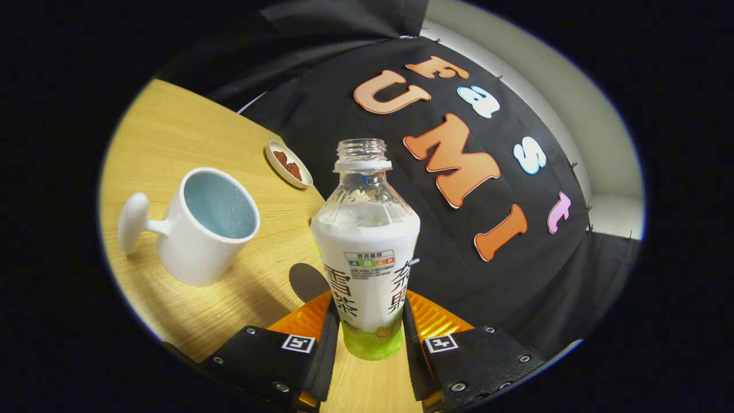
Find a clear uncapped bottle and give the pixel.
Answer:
(367, 258)

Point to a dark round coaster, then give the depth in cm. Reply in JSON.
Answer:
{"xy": [306, 281], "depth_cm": 27.6}

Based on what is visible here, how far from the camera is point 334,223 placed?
84 mm

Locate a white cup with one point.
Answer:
[200, 229]

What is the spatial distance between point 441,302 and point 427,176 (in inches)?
22.29

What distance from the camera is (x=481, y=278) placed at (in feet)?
2.074

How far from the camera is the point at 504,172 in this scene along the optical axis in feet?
2.029

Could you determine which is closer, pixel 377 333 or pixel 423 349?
pixel 423 349

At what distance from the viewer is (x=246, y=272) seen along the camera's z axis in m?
0.195

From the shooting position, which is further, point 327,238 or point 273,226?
point 273,226

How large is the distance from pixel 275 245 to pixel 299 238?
6.4 centimetres

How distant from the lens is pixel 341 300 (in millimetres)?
102

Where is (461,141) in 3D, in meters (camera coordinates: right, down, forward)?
(0.352, -0.323, 0.621)

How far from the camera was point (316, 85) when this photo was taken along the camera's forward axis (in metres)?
0.677

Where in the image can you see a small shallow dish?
(288, 164)

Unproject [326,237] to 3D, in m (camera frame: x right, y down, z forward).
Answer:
(-0.020, 0.012, 0.084)

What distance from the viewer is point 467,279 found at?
2.088ft

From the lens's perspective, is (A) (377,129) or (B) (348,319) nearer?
(B) (348,319)

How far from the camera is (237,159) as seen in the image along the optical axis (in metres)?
0.326

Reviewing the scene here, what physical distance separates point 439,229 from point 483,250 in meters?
0.219

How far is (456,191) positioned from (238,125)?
2.501 feet

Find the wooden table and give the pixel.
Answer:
(172, 126)
